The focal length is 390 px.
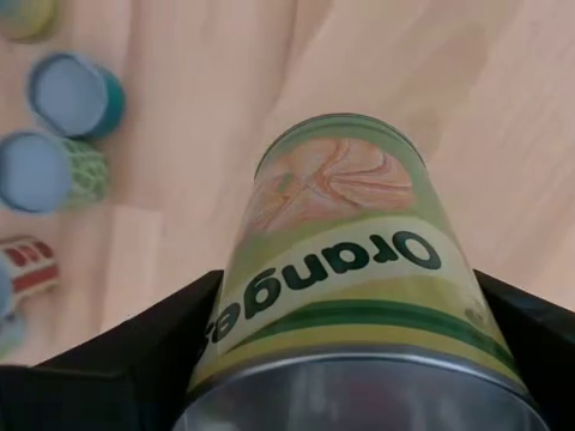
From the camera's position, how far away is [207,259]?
1.154 feet

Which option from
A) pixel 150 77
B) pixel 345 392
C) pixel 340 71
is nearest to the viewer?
pixel 345 392

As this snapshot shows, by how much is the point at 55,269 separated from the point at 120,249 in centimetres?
6.1

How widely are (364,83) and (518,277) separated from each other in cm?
13.3

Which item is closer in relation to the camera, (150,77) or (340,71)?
(340,71)

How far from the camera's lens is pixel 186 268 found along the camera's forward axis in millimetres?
353

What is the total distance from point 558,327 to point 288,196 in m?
0.06

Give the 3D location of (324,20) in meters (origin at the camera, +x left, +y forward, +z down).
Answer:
(-0.018, 0.192, -0.096)

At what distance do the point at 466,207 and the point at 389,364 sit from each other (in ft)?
0.54

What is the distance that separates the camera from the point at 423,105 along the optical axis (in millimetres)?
194

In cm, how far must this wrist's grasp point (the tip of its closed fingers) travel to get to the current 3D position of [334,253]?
3.7

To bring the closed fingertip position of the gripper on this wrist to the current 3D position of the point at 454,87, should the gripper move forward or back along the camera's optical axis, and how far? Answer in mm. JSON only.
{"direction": "forward", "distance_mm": 85}

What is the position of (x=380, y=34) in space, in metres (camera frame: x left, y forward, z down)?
(-0.046, 0.189, -0.089)

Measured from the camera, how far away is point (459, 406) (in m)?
0.06

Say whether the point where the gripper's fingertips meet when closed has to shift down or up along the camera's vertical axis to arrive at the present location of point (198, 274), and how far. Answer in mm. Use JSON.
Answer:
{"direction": "down", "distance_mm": 34}

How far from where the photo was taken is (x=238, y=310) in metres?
0.07

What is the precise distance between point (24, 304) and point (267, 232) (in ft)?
1.21

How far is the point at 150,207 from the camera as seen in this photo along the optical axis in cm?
35.0

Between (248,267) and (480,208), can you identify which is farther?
(480,208)

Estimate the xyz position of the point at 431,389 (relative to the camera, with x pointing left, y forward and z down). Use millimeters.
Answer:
(-23, 61, 28)

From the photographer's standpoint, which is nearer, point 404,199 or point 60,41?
point 404,199

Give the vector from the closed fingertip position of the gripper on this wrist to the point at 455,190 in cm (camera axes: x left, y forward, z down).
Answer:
(-7.2, 9.1, -3.2)

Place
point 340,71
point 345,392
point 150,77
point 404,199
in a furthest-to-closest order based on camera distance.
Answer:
point 150,77 > point 340,71 > point 404,199 > point 345,392

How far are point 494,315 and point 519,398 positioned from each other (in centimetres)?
2.4

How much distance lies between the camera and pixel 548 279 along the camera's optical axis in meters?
0.20

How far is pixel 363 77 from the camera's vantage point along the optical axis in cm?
19.2

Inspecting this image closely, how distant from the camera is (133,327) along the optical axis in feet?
0.24
